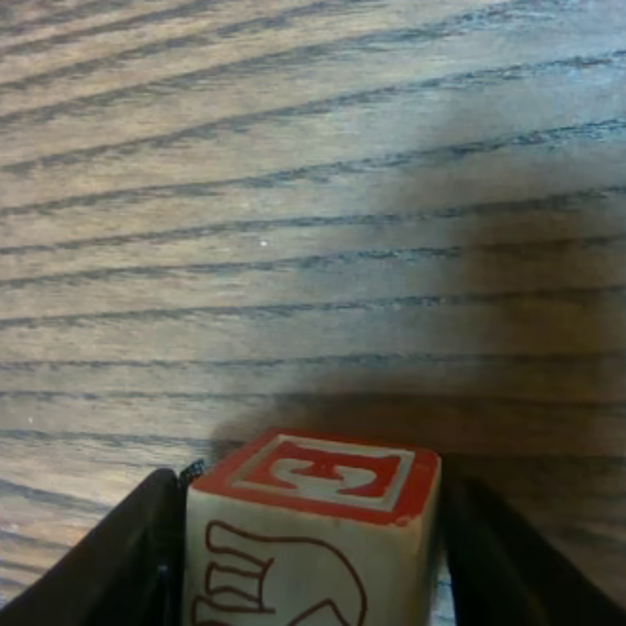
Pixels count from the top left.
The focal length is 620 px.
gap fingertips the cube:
2 centimetres
